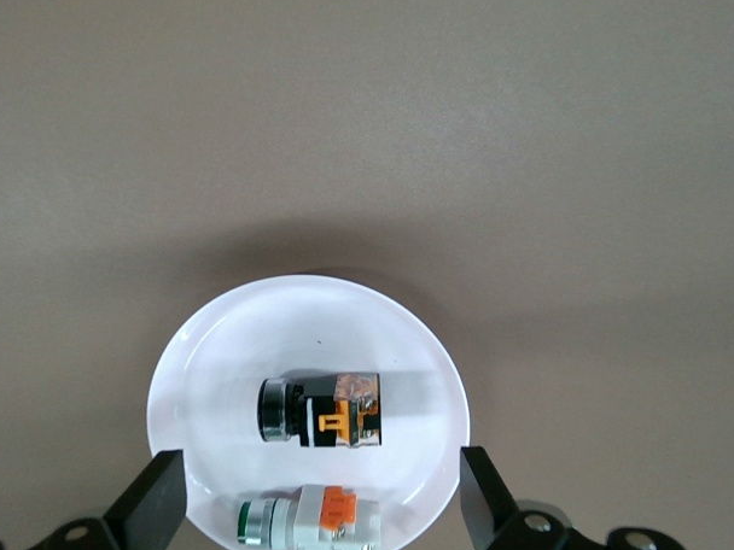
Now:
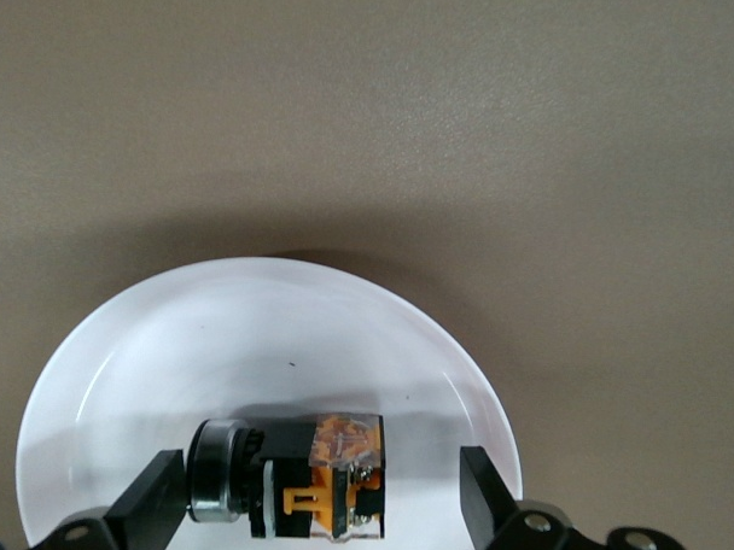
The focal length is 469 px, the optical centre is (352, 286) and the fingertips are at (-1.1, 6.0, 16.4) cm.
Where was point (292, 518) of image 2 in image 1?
[324, 434]
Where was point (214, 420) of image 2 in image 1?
[271, 379]
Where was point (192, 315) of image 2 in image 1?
[253, 313]
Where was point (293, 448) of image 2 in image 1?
[323, 392]
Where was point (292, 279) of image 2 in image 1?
[319, 287]
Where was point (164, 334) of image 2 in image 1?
[236, 326]
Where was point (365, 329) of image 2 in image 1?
[366, 318]
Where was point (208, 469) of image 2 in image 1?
[271, 408]
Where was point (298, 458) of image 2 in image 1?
[327, 396]
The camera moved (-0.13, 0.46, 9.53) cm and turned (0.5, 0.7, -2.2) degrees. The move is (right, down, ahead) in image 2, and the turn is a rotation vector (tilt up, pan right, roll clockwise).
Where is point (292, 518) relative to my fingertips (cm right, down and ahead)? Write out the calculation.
Same point in image 1: (324, 434)
Lens distortion: small
With the camera's turn undone = (324, 434) rotated by (-0.5, -0.7, 2.2) degrees = (312, 437)
Disparity in y = 437 - 518 = -81 px
Pixels from centre = 437 - 286 = 151 px
Depth = (focal length * move down - pixels from centre * move ahead) / disparity = (469 * 0.46 - 151 * 9.53) / (-81) = (215.74 - 1439.03) / (-81) = -1223.29 / (-81) = 15.1 cm
Right of the camera = (x - centre x) * depth / focal length = (292 - 352) * 15.1 / 469 = -1.9 cm
Down from the camera = (y - centre y) * depth / focal length = (518 - 286) * 15.1 / 469 = 7.5 cm
From the fingertips = (right, down, depth) - fingertips = (-1.9, 7.5, 15.1) - (-1.1, 6.0, 16.4) = (-0.8, 1.5, -1.3) cm
If I closed now, would that point be between the fingertips? maybe
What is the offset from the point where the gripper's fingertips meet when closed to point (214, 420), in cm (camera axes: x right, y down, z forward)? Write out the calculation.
Same point in image 1: (271, 379)
Lens distortion: small
With the camera's turn undone = (271, 379) rotated by (-0.5, -0.7, 2.2) degrees = (261, 380)
Disparity in x = 261 - 214 = 47 px
Pixels from centre = 261 - 352 = -91 px
Depth = (focal length * move right - pixels from centre * move ahead) / disparity = (469 * (-0.13) - (-91) * 9.53) / 47 = (-60.97 - (-867.23)) / 47 = 806.26 / 47 = 17.2 cm
Right of the camera = (x - centre x) * depth / focal length = (214 - 352) * 17.2 / 469 = -5.1 cm
Down from the camera = (y - centre y) * depth / focal length = (420 - 286) * 17.2 / 469 = 4.9 cm
From the fingertips = (right, down, depth) - fingertips = (-5.1, 4.9, 17.2) - (-1.1, 6.0, 16.4) = (-4.0, -1.1, 0.8) cm
If I closed now, would that point be between the fingertips? maybe
